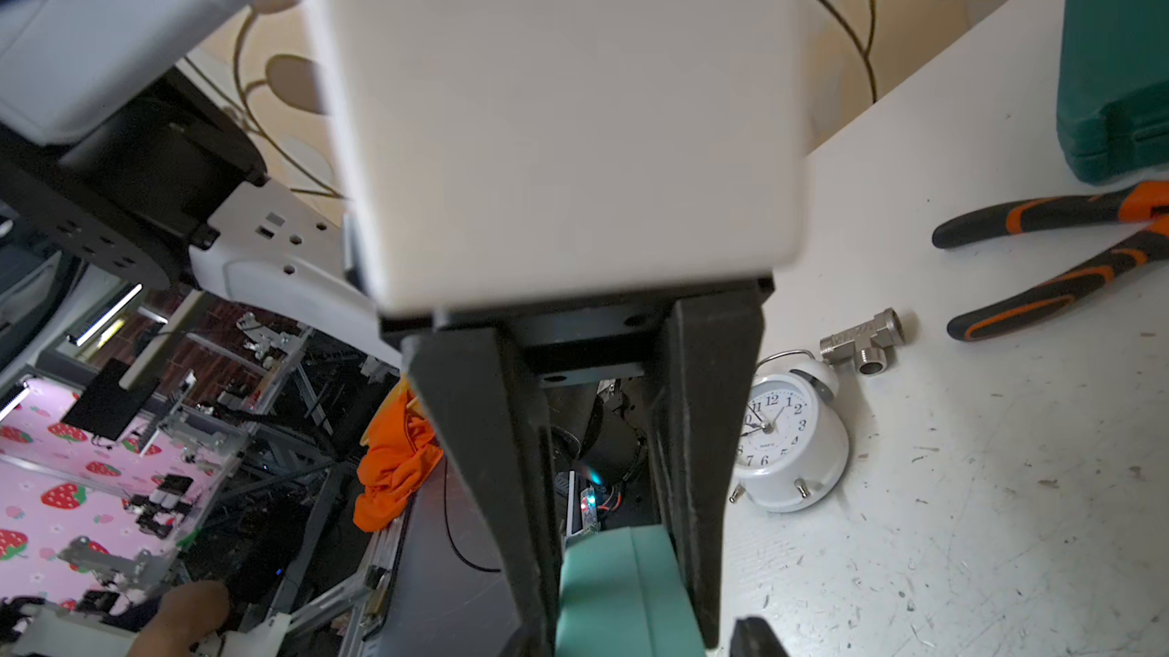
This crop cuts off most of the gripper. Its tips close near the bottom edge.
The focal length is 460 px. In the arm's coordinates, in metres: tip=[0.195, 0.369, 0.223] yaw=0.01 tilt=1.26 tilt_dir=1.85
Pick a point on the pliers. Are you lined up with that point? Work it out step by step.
Pliers: pixel (1166, 200)
Going straight down, the gripper lands at: (636, 655)
Gap right in the picture ≈ 0.205 m
Gap up in the picture ≈ 0.207 m
Picture right, in the arm's axes = (cos(yaw), sin(yaw)) = (cos(0.01), sin(0.01)) = (1.000, 0.010)
Picture up, in the arm's axes = (-sin(yaw), cos(yaw)) = (-0.010, 1.000)
Move = gap right × picture right + gap up × picture up = 0.205 × (1.000, 0.010) + 0.207 × (-0.010, 1.000) = (0.203, 0.209) m
Target = tip + move = (0.195, 0.369) + (0.203, 0.209) = (0.398, 0.578) m
Length of the move = √(0.203² + 0.209²) = 0.291 m
Lined up (within 0.02 m)? 0.291 ≥ 0.02, so no
